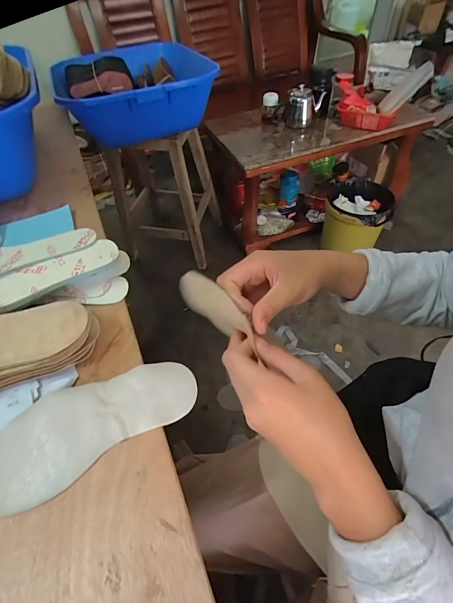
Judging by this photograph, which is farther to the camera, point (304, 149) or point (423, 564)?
point (304, 149)

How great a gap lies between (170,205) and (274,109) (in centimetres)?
67.9

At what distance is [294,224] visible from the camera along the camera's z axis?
1353 mm

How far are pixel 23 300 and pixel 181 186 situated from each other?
0.950 m

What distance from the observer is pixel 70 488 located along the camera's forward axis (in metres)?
0.288

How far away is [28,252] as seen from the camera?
0.421 meters

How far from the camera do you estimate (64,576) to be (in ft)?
0.812

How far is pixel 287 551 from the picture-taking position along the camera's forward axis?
389mm

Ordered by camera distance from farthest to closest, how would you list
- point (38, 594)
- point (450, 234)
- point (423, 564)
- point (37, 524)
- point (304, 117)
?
point (450, 234) → point (304, 117) → point (37, 524) → point (38, 594) → point (423, 564)

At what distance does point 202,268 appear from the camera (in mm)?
1411

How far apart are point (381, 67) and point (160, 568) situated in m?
1.416

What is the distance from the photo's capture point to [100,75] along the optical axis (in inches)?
42.05

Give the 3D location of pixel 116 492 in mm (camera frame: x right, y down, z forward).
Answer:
(-104, 181, 285)

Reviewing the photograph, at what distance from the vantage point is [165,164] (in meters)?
1.734

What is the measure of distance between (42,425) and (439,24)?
95.39 inches

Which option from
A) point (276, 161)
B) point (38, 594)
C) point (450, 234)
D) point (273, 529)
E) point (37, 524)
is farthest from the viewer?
point (450, 234)

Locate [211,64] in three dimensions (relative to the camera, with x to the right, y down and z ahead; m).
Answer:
(-0.051, -0.803, 1.016)

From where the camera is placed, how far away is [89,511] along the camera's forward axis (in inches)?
10.86

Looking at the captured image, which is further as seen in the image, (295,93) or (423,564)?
(295,93)

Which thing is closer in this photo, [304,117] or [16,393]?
[16,393]

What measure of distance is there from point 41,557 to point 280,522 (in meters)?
0.276

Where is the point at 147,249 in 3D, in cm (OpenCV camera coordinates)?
(-38.9, -25.8, 147.4)

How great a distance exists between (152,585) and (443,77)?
8.255 ft
